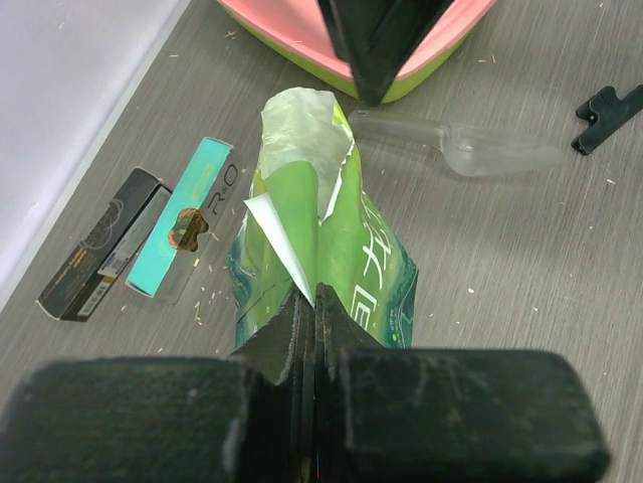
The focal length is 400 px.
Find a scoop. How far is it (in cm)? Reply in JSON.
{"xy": [476, 151], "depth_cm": 43.9}
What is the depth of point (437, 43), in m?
0.391
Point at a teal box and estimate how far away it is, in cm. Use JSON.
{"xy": [168, 257], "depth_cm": 41.8}
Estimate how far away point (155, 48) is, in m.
0.576
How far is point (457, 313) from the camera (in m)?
0.394
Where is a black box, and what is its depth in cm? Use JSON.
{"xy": [70, 297], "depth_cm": 42.5}
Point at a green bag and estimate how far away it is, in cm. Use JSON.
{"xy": [313, 228], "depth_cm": 15.4}
